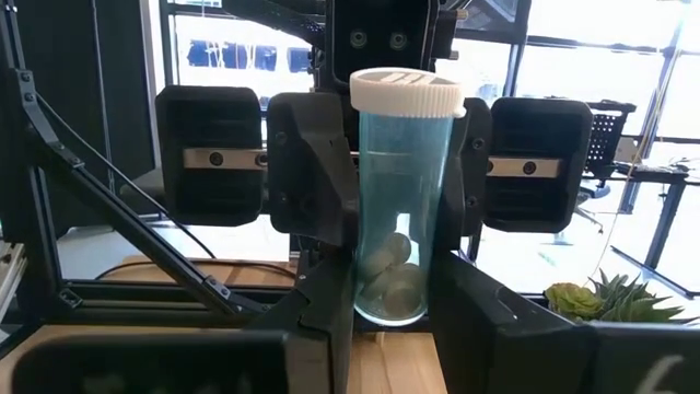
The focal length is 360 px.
Question: How far back from the surface at (412, 201) is the surface at (172, 299) along the optical axis?
Answer: Roughly 1.3ft

Question: Determine whether the surface at (566, 175) is positioned farther from the camera than the surface at (140, 139). Reply YES or NO.
Answer: NO

Question: is the surface at (588, 25) closer than 7ft to the camera
Reply YES or NO.
Answer: NO

Question: How much distance separates the camera from the surface at (187, 16)?
Answer: Roughly 9.7ft

Question: How much distance separates the camera from the surface at (540, 73)?
Answer: Roughly 11.0ft

